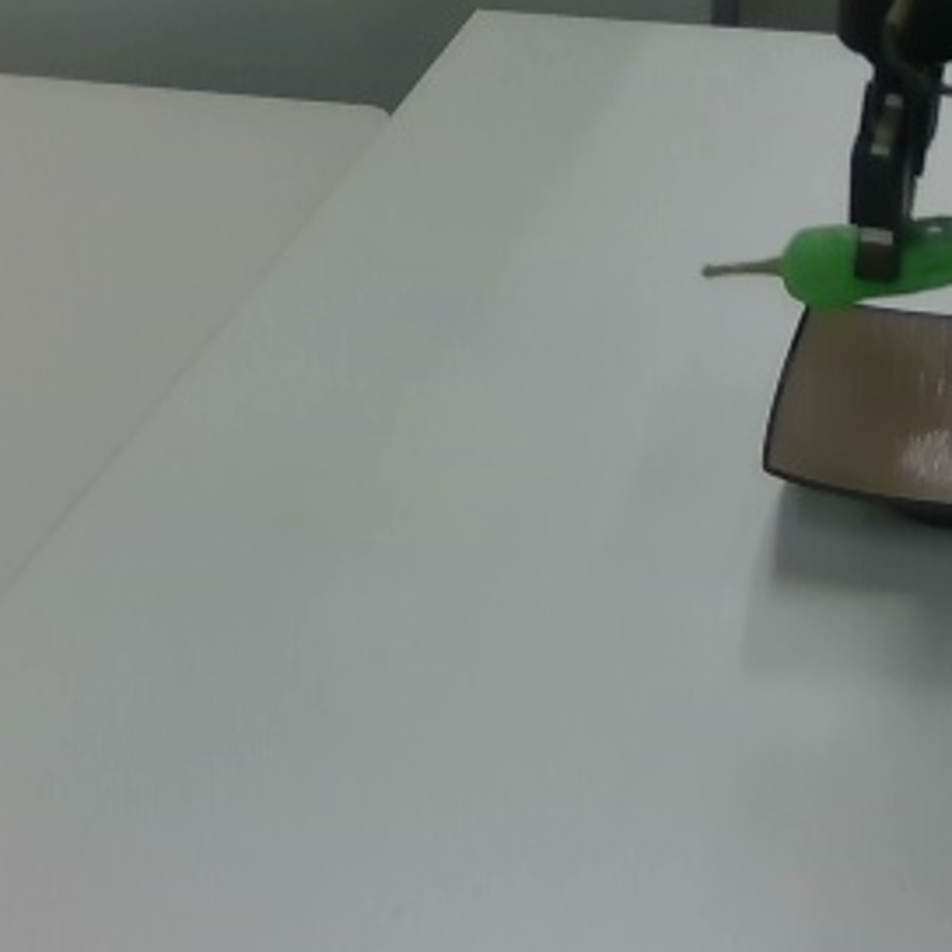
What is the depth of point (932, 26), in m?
1.022
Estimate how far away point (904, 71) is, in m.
1.038
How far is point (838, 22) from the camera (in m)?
1.055
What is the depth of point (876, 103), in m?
1.050
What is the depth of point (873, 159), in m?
1.043
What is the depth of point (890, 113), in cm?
104.9
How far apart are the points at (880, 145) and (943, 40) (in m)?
0.056
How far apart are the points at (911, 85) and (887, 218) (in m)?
0.070
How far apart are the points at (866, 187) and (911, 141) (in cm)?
4.0
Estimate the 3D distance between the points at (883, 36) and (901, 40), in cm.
0.9
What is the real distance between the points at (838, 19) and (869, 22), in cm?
2.6
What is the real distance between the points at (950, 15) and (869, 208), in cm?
10.5
